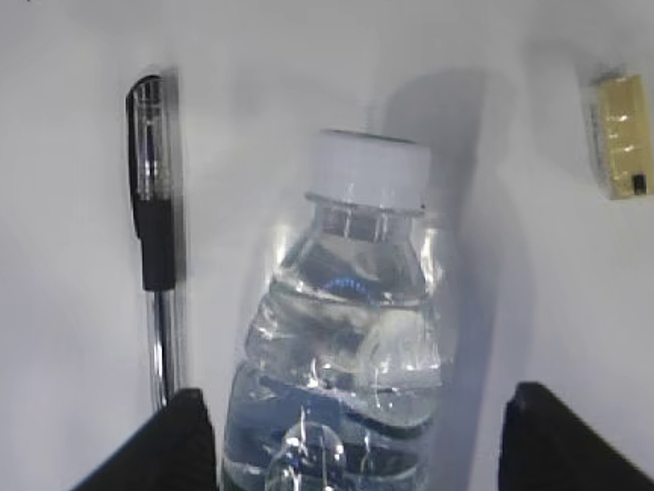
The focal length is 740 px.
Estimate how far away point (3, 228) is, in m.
0.262
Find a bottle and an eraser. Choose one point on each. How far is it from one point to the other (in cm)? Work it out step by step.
Bottle: pixel (333, 447), depth ≈ 19.3 cm
Eraser: pixel (624, 137), depth ≈ 19.6 cm
Offset in the image plane ≈ 11.1 cm
Depth offset = 19.6 − 19.3 = 0.3 cm
Total distance = √(offset in the image plane² + depth offset²) = √(11.1² + 0.3²) = 11.1 cm
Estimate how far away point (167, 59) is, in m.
0.240
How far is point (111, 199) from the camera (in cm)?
25.2
